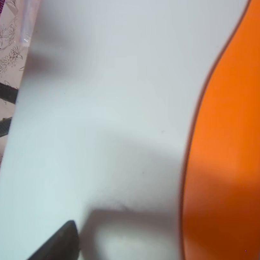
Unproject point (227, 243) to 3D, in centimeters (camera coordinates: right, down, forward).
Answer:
(3.3, 3.5, 7.0)

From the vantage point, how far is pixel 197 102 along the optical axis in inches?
2.98

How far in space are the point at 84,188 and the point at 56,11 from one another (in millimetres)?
95

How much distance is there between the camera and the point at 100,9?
0.110 m

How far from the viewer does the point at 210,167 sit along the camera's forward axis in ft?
0.237

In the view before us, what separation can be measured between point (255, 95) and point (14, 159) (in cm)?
13.1

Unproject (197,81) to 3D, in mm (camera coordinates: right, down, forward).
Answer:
(25, -17, 76)

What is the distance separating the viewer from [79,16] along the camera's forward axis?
0.391ft

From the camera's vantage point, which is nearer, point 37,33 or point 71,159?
point 71,159

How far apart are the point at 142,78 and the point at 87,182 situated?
0.050 metres

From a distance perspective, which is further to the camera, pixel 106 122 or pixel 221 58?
pixel 106 122

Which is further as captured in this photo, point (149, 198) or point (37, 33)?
point (37, 33)

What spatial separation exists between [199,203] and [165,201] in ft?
0.044

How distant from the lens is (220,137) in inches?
2.77

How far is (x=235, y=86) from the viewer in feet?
0.224

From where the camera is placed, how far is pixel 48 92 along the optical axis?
0.415 feet

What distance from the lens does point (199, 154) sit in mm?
74

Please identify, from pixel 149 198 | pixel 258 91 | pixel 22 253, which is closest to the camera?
pixel 258 91

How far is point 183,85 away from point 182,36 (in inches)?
0.74

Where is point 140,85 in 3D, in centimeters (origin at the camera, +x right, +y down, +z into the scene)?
(0.5, -1.8, 9.0)

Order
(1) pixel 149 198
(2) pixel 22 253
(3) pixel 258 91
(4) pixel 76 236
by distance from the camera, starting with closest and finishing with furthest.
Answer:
(3) pixel 258 91 → (1) pixel 149 198 → (4) pixel 76 236 → (2) pixel 22 253

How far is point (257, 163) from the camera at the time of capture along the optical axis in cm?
6.5
